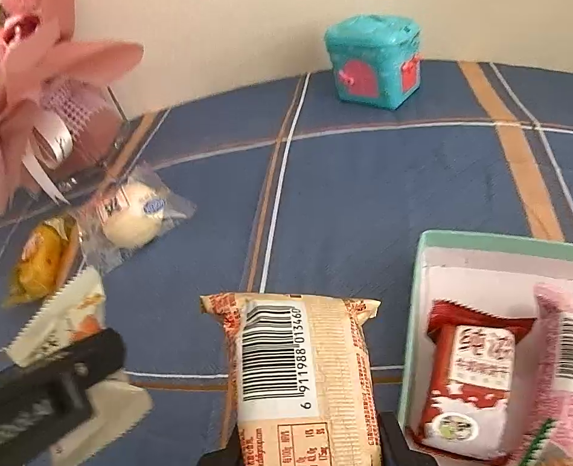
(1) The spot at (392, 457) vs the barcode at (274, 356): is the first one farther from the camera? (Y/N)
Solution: N.
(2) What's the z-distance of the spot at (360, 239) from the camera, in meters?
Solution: 0.253 m.
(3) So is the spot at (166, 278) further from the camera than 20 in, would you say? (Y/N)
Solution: N.
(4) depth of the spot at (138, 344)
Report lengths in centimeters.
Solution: 25.0 cm.
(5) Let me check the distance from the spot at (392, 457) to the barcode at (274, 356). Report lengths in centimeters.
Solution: 4.3 cm.
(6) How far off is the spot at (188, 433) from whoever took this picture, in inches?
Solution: 7.7 in.
